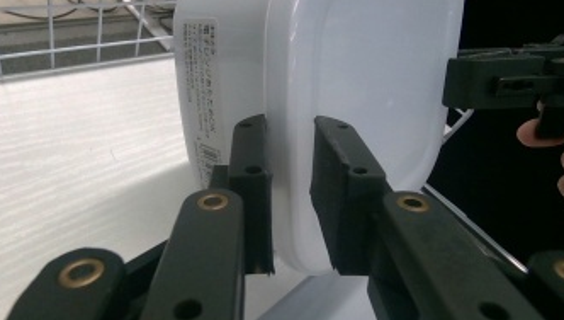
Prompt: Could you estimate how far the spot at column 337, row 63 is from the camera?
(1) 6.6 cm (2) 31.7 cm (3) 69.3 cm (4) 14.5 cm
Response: 4

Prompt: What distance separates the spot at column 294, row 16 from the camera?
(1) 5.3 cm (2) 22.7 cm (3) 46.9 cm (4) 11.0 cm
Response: 4

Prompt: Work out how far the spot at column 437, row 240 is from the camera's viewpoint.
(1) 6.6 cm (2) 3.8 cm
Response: 1

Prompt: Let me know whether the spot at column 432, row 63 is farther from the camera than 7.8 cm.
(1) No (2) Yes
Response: 2

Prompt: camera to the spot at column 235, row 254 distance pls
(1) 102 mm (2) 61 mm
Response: 2

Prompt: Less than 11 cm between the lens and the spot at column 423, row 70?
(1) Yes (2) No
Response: 2

